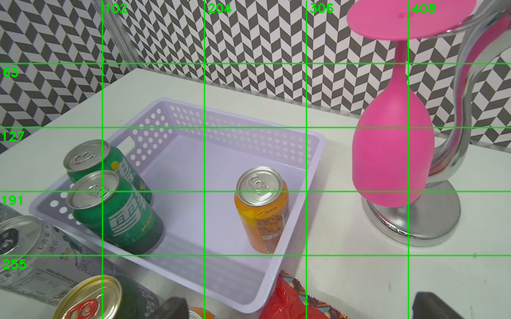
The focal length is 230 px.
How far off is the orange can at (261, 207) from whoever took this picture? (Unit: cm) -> 26.4 cm
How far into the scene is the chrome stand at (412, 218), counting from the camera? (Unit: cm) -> 31.5 cm
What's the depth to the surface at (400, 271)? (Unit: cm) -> 29.1 cm
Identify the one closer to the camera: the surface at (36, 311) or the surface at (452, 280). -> the surface at (452, 280)
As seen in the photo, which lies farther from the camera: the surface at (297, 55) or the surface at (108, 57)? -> the surface at (108, 57)
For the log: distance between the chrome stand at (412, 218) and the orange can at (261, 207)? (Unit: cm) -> 22.8 cm
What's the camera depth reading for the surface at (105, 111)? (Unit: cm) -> 59.2 cm
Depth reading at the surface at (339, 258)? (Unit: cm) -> 31.3 cm
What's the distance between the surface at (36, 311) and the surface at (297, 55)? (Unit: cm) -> 55.8 cm
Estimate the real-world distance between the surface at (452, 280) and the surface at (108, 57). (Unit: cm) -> 93.8 cm
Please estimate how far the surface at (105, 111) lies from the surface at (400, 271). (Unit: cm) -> 66.4 cm
